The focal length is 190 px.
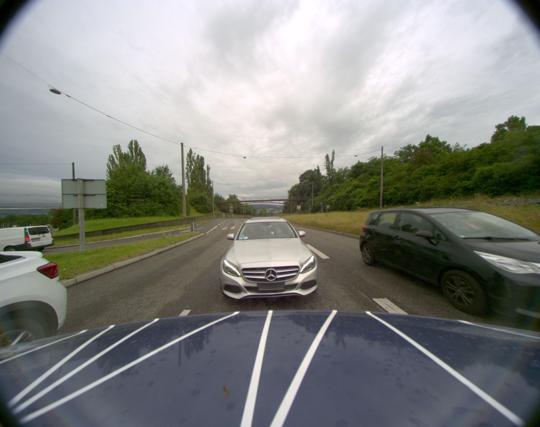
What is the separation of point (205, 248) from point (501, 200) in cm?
2462

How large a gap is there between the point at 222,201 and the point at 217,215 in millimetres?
13062

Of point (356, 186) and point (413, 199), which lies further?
point (356, 186)

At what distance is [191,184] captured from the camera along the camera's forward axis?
6736 centimetres

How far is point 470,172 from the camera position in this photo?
22.3 meters

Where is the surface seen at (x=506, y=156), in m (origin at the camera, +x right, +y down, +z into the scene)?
(25.79, -6.44, 20.73)

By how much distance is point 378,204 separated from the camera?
35.9 metres

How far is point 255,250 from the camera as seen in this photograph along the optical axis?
3.97 meters

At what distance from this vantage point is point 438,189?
24.8m

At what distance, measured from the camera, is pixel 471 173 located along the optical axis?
73.0 feet

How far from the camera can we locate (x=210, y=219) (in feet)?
141

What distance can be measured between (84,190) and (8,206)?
70.6m

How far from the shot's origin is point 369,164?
62626 millimetres

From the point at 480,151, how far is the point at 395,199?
35.7 feet

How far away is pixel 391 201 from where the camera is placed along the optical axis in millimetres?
32697

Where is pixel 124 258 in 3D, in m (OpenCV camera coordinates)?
(-5.66, 1.63, 7.31)

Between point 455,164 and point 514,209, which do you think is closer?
point 514,209

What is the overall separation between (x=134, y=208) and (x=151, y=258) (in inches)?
942

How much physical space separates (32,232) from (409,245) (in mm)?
20764

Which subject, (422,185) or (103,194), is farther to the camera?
(422,185)

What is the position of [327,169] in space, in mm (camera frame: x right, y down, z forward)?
(21776, -17605, 72878)

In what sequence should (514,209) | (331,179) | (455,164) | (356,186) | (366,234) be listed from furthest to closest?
1. (331,179)
2. (356,186)
3. (455,164)
4. (514,209)
5. (366,234)

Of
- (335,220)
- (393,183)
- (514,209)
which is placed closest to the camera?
(514,209)
